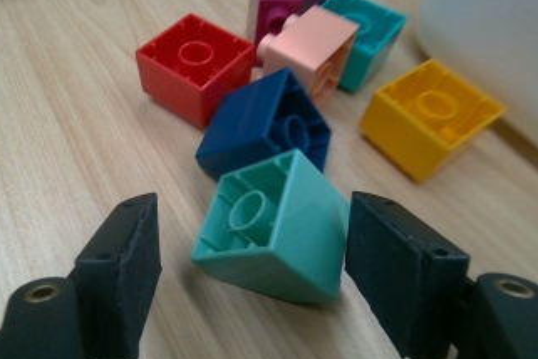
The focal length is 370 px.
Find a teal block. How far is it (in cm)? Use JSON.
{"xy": [270, 245], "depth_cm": 7.4}
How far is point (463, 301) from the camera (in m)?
0.065
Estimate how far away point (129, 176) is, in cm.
12.9
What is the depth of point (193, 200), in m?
0.126
